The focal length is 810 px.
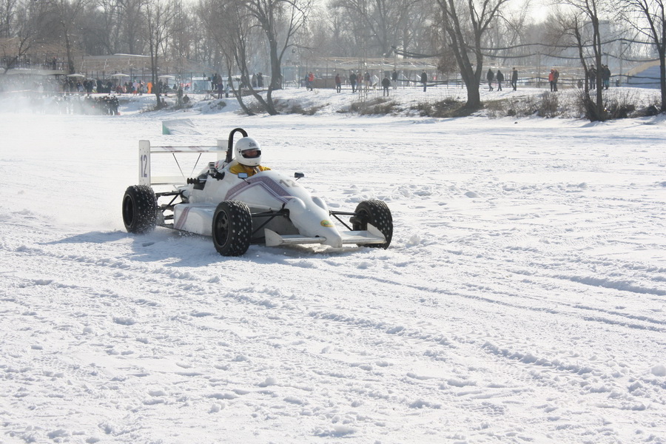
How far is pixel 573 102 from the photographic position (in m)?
38.6

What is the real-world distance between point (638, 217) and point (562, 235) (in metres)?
2.10

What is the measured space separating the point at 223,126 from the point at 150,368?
1407 inches

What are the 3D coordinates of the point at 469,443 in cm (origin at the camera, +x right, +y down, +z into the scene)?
(75, 121, 442)

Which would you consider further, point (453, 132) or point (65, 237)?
point (453, 132)

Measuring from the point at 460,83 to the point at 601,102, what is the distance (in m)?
29.2

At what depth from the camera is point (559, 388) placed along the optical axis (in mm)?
5184

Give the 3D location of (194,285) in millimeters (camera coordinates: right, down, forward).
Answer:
(-1380, 629, 8039)

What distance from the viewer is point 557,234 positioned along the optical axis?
1059cm

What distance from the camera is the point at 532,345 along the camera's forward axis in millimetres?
6023

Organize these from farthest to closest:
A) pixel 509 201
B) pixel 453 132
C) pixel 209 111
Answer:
1. pixel 209 111
2. pixel 453 132
3. pixel 509 201

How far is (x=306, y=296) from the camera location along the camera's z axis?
7.61m

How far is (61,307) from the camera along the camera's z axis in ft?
24.1

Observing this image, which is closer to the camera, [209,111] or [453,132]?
[453,132]

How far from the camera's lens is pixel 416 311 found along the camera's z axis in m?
7.05

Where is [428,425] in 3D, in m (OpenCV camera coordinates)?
(0.55, 1.18, 4.70)

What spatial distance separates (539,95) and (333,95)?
52.5 ft

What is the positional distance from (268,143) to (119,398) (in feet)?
75.6

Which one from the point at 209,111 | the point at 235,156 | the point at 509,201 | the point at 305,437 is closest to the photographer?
the point at 305,437

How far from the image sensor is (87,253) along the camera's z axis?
9.87 metres

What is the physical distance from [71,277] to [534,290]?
4.77m

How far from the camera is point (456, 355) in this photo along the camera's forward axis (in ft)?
19.2
